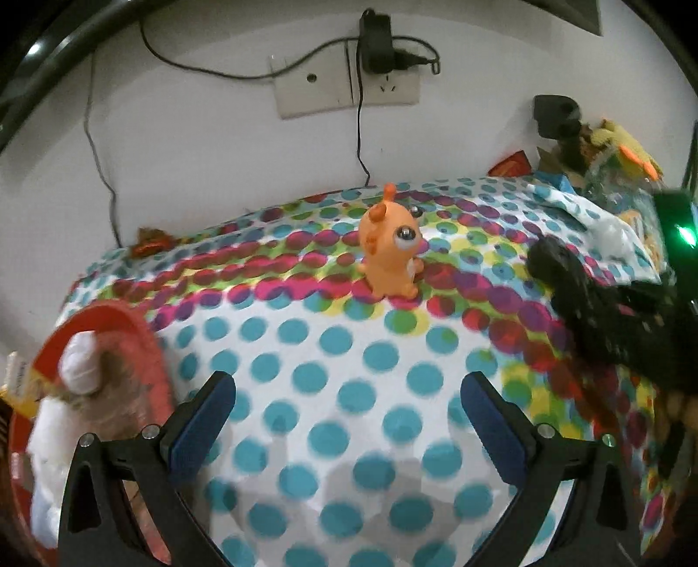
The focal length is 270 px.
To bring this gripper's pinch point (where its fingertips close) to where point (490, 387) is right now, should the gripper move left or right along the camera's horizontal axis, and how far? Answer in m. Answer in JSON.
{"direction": "right", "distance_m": 0.054}

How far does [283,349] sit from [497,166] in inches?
16.15

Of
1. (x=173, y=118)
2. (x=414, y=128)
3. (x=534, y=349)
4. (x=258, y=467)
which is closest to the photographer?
(x=258, y=467)

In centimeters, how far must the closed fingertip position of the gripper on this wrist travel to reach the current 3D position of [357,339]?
6.2

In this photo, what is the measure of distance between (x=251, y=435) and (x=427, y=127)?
38.3 cm

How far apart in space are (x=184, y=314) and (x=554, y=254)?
1.116 feet

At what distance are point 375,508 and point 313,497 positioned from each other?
36 mm

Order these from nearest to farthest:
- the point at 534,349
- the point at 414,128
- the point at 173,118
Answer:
the point at 534,349 < the point at 173,118 < the point at 414,128

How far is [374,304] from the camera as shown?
0.695ft

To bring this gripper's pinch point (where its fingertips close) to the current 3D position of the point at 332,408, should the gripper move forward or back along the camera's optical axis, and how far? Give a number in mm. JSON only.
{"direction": "forward", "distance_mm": 28}

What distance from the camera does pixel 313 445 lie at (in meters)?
0.143

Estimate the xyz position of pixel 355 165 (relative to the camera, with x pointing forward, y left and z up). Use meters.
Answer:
(0.320, -0.010, 0.170)

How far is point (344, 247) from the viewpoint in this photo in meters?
0.262

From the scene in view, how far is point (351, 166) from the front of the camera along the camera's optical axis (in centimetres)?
32.0

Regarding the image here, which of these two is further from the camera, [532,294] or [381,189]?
[381,189]

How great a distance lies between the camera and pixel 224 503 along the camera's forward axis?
0.116m

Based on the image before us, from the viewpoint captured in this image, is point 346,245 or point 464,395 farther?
point 346,245

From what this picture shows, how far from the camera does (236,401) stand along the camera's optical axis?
16.6cm

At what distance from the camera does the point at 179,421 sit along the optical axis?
2.61 inches

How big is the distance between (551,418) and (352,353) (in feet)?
0.498

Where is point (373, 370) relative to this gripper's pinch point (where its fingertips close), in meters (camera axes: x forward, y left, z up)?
(0.044, -0.017, -0.015)

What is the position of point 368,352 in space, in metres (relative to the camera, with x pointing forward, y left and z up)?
(0.184, -0.014, -0.039)

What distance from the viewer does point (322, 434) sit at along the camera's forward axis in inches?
5.82

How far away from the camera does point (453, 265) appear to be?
232mm

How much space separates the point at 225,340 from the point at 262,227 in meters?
0.158

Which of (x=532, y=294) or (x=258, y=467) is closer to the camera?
(x=258, y=467)

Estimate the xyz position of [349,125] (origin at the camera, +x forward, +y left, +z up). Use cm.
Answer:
(27.9, -0.2, 20.6)
